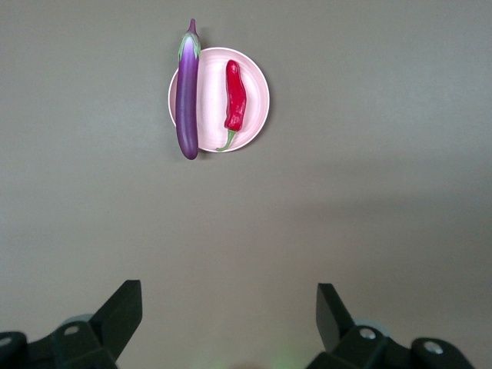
What is the eggplant at pixel (187, 97)'s position relative to the fingertips, in the tool frame?
10.1 cm left, 19.3 cm up and 39.3 cm forward in the gripper frame.

